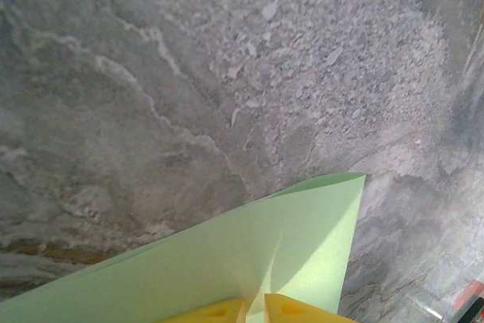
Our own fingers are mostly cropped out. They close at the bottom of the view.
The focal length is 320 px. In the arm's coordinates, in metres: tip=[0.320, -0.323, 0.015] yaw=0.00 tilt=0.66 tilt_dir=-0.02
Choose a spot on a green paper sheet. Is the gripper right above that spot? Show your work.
Green paper sheet: pixel (284, 244)
Where the gripper would land: (249, 310)
Offset right in the picture ≈ 0.013 m
Offset up in the picture ≈ 0.018 m
Picture right, in the arm's axes = (cos(yaw), sin(yaw)) = (cos(0.00), sin(0.00)) = (1.000, 0.000)
Picture up, in the arm's axes = (-sin(yaw), cos(yaw)) = (0.000, 1.000)
Move = offset right × picture right + offset up × picture up = 0.013 × (1.000, 0.000) + 0.018 × (0.000, 1.000) = (0.013, 0.018) m
New position = tip + move = (0.320, -0.323) + (0.013, 0.018) = (0.333, -0.305) m
Length of the move = √(0.013² + 0.018²) = 0.022 m
Lined up (within 0.02 m)? 0.022 ≥ 0.02, so no
